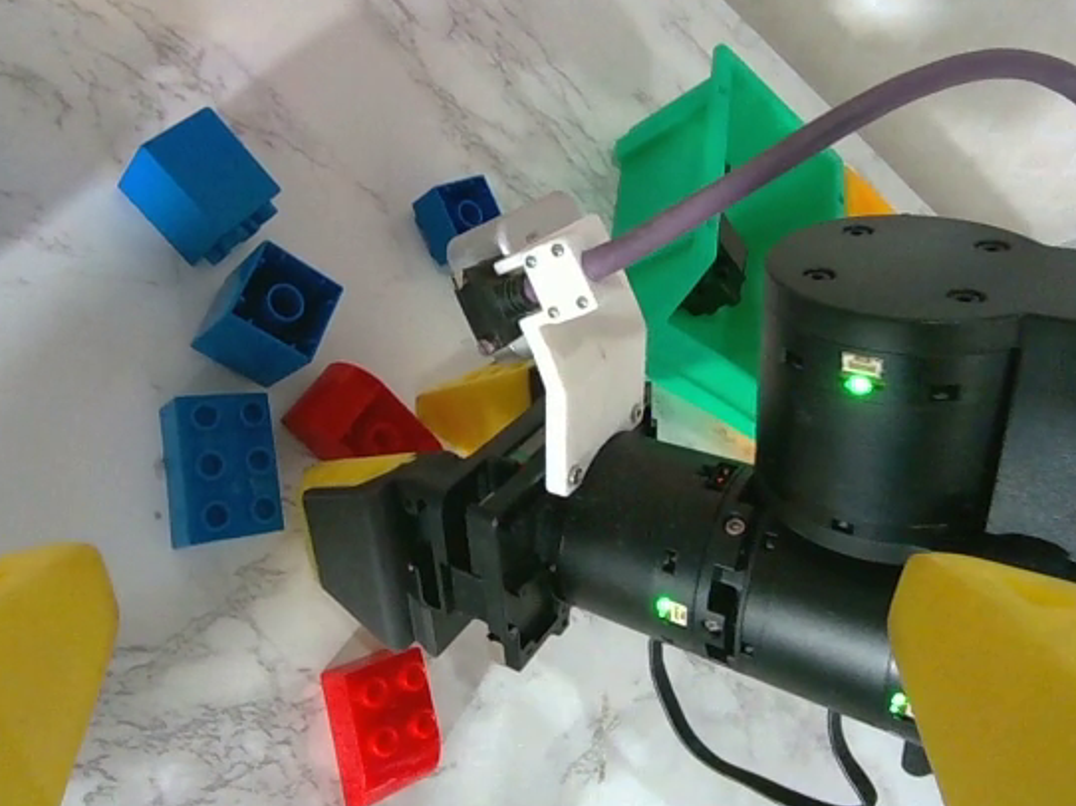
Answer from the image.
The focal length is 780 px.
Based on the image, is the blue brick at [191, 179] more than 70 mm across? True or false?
False
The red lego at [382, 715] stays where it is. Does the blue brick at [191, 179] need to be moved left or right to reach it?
Right
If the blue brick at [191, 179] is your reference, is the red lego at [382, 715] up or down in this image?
Down
